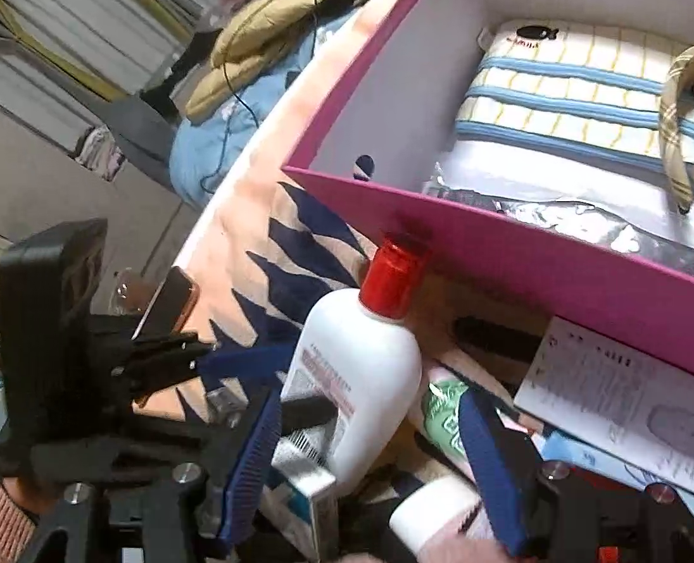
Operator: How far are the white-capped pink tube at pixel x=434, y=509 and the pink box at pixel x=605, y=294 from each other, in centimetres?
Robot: 11.9
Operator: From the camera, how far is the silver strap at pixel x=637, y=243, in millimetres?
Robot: 155
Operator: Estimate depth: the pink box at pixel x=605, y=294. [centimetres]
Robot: 10.9
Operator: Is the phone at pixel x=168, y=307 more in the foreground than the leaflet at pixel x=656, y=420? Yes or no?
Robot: no
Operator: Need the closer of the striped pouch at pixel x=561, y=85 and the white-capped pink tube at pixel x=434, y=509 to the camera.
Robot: white-capped pink tube
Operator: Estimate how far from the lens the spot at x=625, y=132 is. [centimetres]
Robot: 17.2
